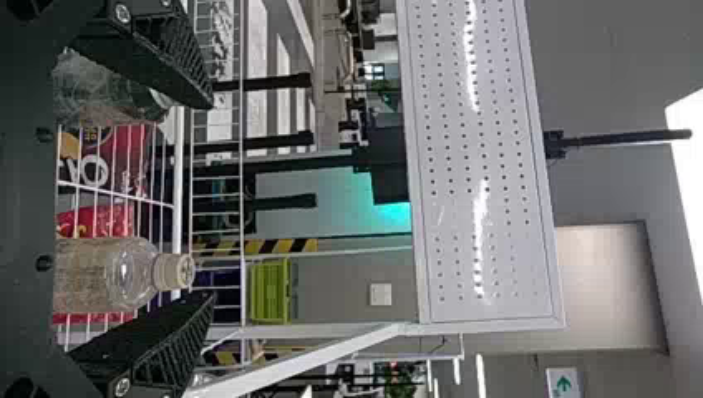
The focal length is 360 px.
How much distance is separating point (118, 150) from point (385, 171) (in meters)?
1.05

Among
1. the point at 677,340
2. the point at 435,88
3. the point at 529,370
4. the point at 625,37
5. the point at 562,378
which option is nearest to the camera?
the point at 435,88

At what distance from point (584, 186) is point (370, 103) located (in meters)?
6.13

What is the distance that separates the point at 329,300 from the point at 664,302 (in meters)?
1.77

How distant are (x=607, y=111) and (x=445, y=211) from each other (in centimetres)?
241.1

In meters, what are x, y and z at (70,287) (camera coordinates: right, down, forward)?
(-0.215, 0.068, 0.268)

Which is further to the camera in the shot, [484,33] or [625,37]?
[625,37]

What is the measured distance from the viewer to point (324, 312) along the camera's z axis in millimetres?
2043

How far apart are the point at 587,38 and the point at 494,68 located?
2620mm

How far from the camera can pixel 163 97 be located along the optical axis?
0.32m

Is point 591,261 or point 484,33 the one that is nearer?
point 484,33

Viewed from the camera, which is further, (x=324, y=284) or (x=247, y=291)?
(x=324, y=284)

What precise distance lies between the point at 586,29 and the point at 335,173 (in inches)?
81.86

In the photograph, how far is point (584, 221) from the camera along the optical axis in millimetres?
2430

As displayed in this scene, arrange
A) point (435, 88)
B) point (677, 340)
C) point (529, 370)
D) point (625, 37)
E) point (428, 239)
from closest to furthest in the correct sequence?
point (428, 239)
point (435, 88)
point (677, 340)
point (625, 37)
point (529, 370)

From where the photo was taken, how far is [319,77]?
6.28 meters

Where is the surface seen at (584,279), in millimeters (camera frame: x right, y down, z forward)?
(1241, 447, 1948)

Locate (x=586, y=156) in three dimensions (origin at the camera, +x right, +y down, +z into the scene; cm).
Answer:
(157.9, -28.1, 246.2)

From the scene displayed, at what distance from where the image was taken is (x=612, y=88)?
2.27 metres

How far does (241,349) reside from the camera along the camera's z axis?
1756mm

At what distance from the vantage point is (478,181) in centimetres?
49.6

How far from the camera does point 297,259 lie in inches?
83.12

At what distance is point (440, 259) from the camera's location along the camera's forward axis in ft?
1.59
